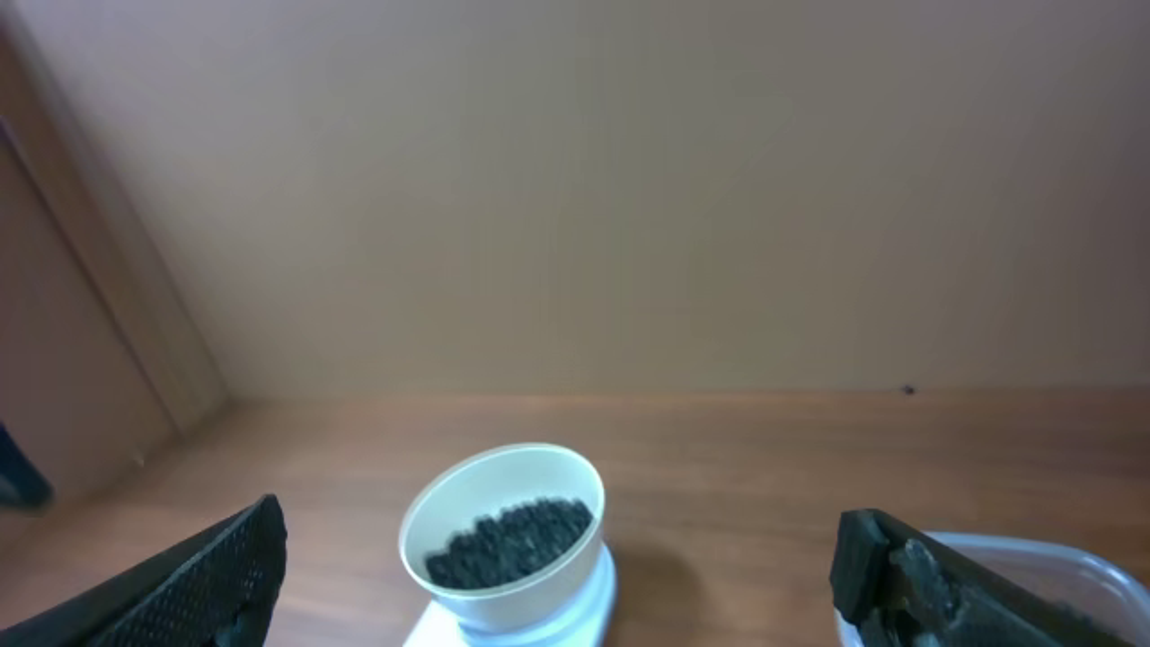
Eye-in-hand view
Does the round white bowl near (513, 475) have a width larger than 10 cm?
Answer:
yes
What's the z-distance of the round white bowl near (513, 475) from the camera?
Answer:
545 mm
